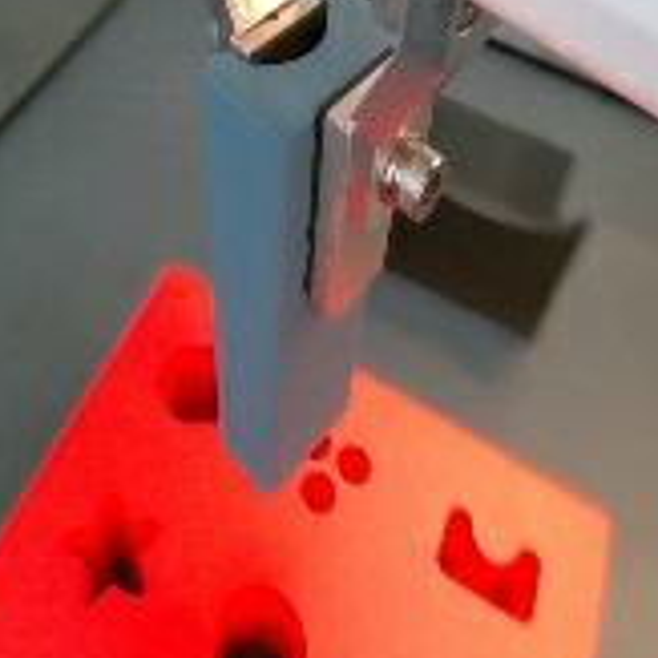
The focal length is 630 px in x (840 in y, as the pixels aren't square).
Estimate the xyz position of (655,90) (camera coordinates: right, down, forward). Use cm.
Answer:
(3.2, -1.8, 6.6)

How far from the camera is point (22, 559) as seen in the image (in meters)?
0.23

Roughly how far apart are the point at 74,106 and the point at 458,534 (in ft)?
1.12

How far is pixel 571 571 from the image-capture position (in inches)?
10.84

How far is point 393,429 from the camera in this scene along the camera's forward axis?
0.964 ft

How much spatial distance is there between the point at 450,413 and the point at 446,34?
279mm

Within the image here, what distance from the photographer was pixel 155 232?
0.40m

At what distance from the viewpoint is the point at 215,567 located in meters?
0.25

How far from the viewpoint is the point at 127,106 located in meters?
0.45

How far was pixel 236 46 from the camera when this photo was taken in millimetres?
119

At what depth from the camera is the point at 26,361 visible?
334 millimetres

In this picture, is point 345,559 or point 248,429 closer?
point 248,429

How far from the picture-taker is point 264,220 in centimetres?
12.4

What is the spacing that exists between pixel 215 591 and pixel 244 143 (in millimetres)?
164

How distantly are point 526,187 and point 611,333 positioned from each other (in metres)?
0.09

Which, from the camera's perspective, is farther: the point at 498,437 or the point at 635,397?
the point at 635,397

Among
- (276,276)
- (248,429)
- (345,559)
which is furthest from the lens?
(345,559)

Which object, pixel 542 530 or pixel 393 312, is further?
pixel 393 312

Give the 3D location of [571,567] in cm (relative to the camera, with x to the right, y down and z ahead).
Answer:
(10.3, 7.6, 27.6)

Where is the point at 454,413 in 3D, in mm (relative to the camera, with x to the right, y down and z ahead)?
(70, 36, 366)

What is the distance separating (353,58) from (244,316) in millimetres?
50

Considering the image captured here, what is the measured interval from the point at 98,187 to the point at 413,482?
0.26m

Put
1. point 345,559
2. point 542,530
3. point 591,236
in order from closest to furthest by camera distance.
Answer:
point 345,559 < point 542,530 < point 591,236
